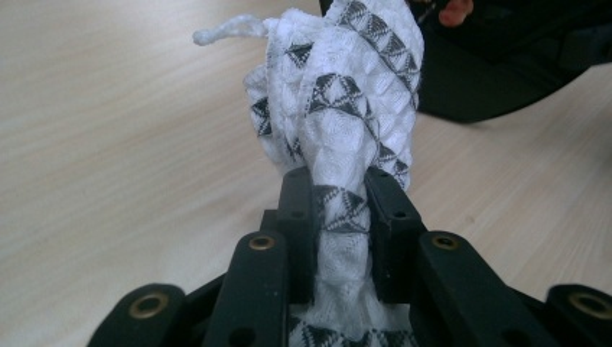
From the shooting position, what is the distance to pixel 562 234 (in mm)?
225

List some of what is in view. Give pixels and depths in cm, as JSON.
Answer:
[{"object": "bunched cloth", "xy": [339, 130], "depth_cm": 8.5}, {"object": "tray", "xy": [492, 80], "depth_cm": 22.3}]

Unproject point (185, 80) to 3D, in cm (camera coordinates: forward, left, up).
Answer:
(23.2, 9.0, 6.9)

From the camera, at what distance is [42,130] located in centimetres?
19.5

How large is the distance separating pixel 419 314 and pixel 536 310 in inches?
0.91

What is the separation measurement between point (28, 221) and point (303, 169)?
0.561ft

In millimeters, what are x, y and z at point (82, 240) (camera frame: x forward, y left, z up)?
(171, 123, -37)

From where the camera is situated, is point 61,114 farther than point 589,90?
No

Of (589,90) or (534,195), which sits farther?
(589,90)

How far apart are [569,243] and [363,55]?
0.231 metres

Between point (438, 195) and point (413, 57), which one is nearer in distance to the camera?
point (413, 57)

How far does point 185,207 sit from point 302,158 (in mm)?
119

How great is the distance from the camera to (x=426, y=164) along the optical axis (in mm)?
234

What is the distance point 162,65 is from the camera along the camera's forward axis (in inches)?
9.22

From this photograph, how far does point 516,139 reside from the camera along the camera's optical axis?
0.262 meters

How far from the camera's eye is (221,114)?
0.223 metres

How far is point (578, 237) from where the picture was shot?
0.227 meters

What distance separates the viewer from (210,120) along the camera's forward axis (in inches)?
8.64
